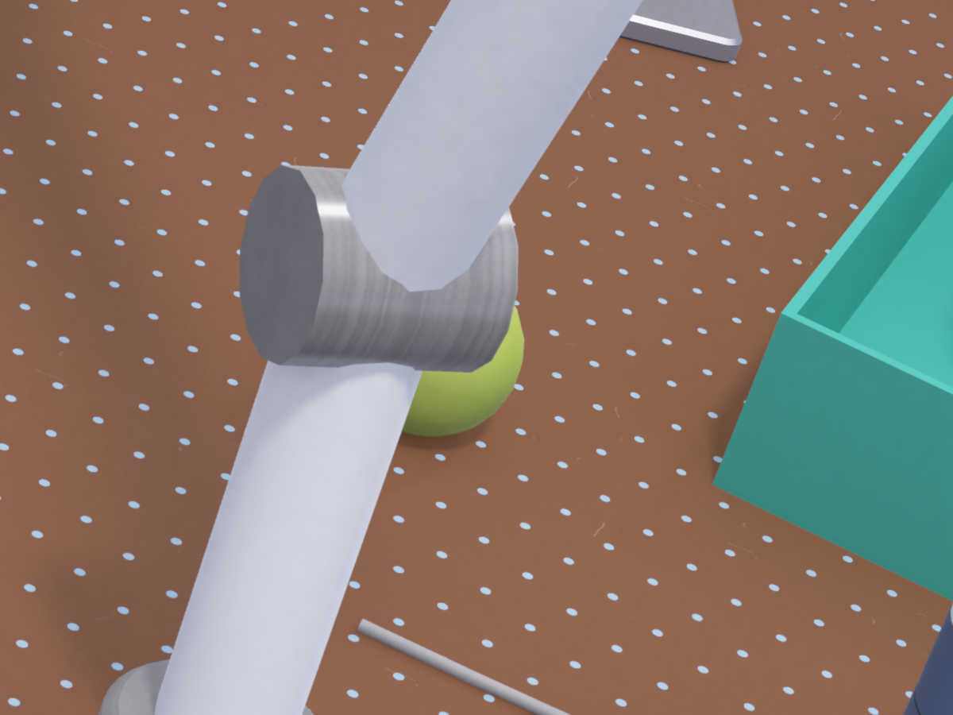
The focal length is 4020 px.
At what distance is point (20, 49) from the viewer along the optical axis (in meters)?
1.57

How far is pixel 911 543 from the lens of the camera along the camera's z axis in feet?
4.69

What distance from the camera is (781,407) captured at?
1.43 m

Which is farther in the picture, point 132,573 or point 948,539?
point 948,539

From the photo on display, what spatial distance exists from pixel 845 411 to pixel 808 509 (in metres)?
0.04

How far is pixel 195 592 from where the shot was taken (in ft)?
3.77

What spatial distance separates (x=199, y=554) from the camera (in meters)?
1.31

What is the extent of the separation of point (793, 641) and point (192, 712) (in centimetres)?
29.2

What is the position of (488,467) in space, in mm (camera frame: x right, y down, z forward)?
(4, 39, 1413)

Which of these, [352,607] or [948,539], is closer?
[352,607]

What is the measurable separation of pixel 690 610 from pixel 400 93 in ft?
1.22

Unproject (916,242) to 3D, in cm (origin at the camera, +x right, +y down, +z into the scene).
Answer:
(18.1, -4.7, 165.5)

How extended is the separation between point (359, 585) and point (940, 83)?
57.2 centimetres

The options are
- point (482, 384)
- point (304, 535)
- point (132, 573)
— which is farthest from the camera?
point (482, 384)

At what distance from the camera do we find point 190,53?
1.61 metres

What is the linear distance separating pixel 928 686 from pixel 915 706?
0.01 m

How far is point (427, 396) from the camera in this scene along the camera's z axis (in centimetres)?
138.3

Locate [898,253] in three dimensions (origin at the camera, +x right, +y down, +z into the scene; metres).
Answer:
(0.172, -0.042, 1.641)

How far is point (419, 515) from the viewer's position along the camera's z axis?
137.3 centimetres

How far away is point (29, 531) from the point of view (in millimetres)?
1295

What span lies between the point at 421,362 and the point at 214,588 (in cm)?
9.7

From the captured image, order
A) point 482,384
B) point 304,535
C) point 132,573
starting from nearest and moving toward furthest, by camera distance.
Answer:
point 304,535, point 132,573, point 482,384

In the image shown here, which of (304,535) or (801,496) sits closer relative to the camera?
(304,535)
